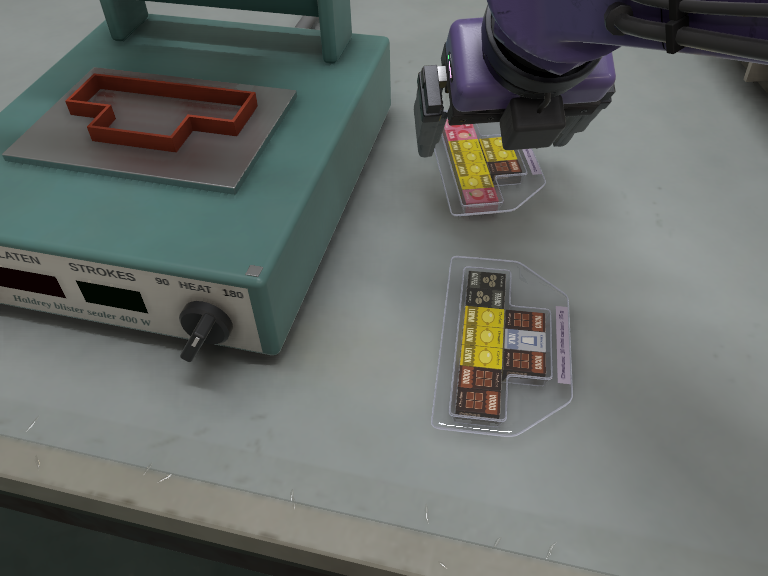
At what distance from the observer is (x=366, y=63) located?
55.8cm

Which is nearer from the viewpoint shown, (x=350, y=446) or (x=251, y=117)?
(x=350, y=446)

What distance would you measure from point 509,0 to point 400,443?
0.242 meters

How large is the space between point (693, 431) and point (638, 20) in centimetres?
24.2

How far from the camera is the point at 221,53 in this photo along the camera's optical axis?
1.888 feet

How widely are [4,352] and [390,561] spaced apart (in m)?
0.289

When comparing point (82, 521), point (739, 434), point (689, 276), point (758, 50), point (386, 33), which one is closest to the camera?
point (758, 50)

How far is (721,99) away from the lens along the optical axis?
646 mm

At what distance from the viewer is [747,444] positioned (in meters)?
0.398

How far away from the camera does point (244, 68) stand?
0.557 metres

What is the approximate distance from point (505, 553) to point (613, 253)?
0.244m

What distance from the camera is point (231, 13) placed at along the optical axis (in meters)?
0.794

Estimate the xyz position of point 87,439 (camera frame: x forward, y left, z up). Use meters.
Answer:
(0.411, 0.174, -0.089)

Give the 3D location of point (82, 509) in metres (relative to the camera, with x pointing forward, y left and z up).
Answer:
(0.401, 0.173, -0.127)

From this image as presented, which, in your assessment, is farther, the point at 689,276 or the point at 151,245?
the point at 689,276

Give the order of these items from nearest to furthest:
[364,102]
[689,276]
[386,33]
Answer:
[689,276] → [364,102] → [386,33]

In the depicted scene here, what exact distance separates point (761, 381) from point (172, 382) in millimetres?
363

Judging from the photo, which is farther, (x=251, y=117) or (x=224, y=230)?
(x=251, y=117)

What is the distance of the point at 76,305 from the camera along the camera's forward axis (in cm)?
45.3

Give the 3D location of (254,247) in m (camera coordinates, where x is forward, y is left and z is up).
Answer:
(0.412, 0.076, 0.024)

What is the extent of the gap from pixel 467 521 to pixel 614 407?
0.383 feet

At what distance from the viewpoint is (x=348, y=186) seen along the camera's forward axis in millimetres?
536

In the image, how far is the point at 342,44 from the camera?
1.847 ft
